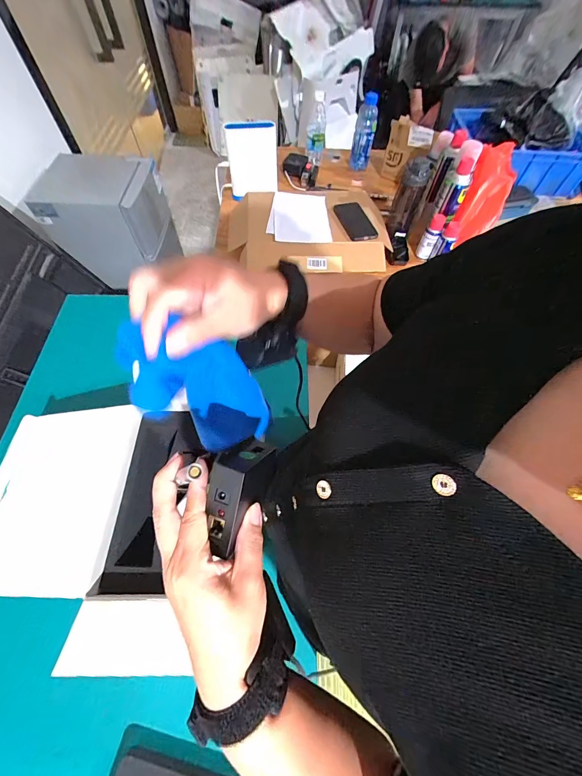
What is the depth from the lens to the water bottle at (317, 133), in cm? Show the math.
Edges: (318, 89), (314, 166)
True size across the view ~ 25.1 cm
Size in pixels = sqrt((318 - 314)**2 + (166 - 89)**2) = 77 px
Focal length ~ 310 px
Depth = focal length * true size / size in pixels = 310 * 25.1 / 77 = 101.1 cm
